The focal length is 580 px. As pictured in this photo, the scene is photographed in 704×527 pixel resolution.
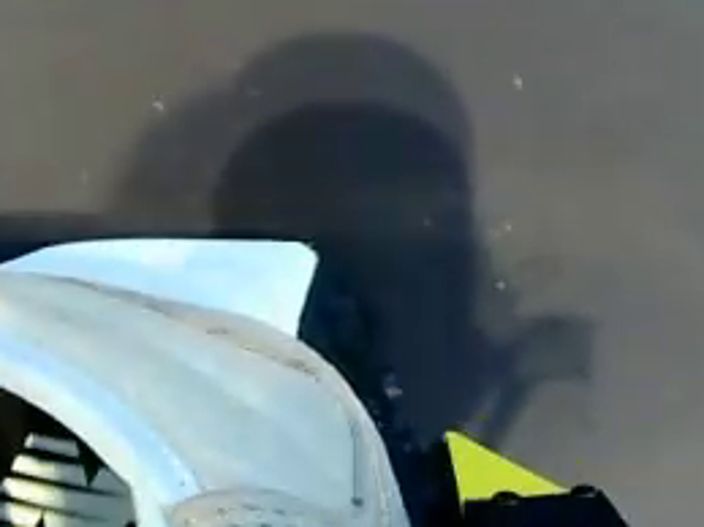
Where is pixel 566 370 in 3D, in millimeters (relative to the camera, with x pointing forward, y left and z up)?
(158, -62, -32)

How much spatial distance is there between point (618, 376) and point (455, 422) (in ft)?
0.170

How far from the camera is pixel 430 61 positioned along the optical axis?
152mm

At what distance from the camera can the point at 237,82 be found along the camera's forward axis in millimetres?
151

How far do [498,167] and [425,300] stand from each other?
0.042 metres

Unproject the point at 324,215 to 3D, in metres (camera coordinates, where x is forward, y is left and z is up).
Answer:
(0.154, 0.007, 0.013)

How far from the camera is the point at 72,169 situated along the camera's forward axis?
0.498 feet

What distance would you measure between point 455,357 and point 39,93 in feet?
0.476

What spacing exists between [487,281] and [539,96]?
5.5 centimetres

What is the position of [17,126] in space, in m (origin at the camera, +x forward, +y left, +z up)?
(0.150, 0.103, 0.039)

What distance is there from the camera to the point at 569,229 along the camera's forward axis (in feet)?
0.510

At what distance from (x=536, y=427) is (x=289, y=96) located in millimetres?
119

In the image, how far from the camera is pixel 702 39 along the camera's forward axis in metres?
0.152

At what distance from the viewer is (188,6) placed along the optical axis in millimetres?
149

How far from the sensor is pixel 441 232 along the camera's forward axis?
15.5 cm

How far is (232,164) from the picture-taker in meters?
0.153

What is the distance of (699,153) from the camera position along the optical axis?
0.155 metres

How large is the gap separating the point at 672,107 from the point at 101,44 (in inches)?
6.88
